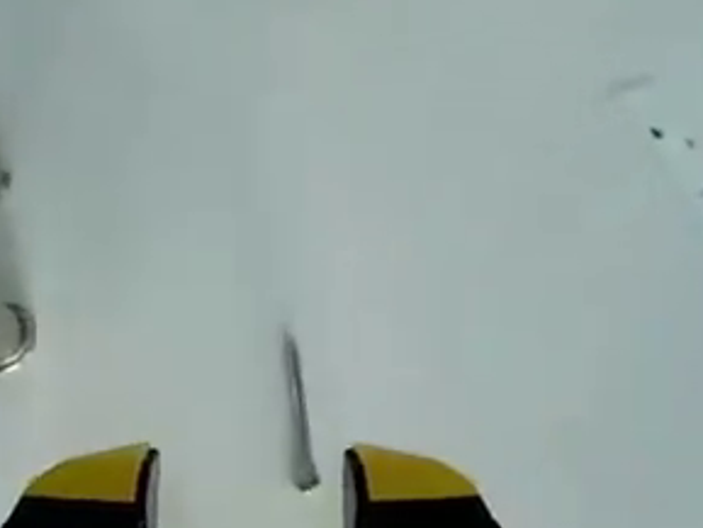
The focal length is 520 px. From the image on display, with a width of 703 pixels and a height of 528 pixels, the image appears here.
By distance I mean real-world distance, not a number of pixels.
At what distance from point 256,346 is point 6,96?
0.577 feet

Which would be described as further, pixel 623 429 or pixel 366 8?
pixel 366 8

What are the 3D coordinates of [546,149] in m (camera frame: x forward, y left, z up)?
(0.248, -0.102, 0.055)

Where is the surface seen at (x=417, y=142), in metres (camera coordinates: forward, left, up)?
(0.232, -0.031, 0.054)

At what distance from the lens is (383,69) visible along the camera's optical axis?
250 mm

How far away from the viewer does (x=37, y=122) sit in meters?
0.198

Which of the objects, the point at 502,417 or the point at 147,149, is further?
the point at 147,149

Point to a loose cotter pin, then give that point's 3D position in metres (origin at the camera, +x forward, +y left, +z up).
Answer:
(297,414), at (0.168, 0.016, -0.050)

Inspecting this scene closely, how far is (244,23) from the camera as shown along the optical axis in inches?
9.87

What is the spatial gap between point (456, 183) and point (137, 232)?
0.136m

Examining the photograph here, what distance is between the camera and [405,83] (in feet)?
0.814

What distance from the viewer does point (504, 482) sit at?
0.560 ft

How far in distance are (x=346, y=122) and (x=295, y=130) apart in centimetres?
2.4

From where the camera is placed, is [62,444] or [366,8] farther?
[366,8]

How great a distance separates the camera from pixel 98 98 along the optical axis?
21.1 centimetres

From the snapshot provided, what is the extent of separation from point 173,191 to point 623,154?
0.784 ft

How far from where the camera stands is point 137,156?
0.656 ft

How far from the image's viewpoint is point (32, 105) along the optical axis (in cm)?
20.2
